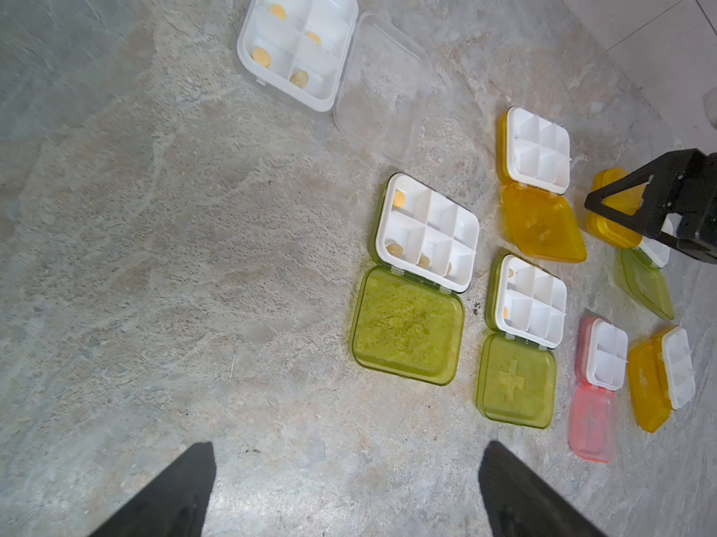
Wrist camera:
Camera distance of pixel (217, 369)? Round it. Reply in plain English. About 17 cm from the camera.
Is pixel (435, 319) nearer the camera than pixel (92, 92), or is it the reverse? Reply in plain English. Going with pixel (92, 92).
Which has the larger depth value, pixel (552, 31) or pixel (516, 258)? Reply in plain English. My answer is pixel (552, 31).
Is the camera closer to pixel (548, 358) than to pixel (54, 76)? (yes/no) No.
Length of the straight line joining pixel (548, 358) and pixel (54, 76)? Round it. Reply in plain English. ~41 cm
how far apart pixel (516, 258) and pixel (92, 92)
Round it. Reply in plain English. approx 32 cm
